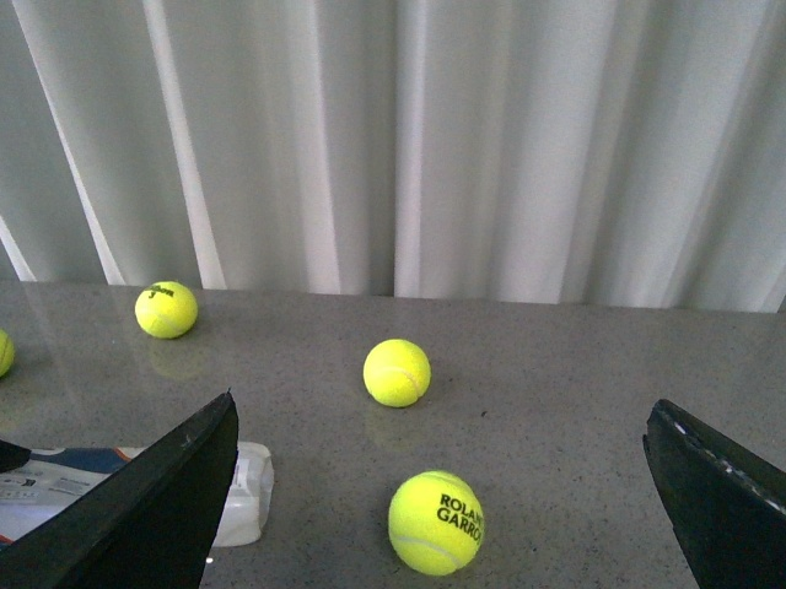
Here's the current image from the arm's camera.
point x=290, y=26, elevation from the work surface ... 13.5 in
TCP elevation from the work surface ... 10.7 in
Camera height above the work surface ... 13.4 in
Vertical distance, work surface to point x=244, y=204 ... 5.2 in
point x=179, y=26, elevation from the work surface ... 13.5 in
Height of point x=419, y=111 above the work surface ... 10.1 in
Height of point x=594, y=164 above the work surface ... 7.6 in
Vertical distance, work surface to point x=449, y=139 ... 8.8 in
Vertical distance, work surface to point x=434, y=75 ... 11.6 in
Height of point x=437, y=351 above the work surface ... 0.0 in
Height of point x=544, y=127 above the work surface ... 9.4 in
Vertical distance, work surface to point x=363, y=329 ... 0.0 in
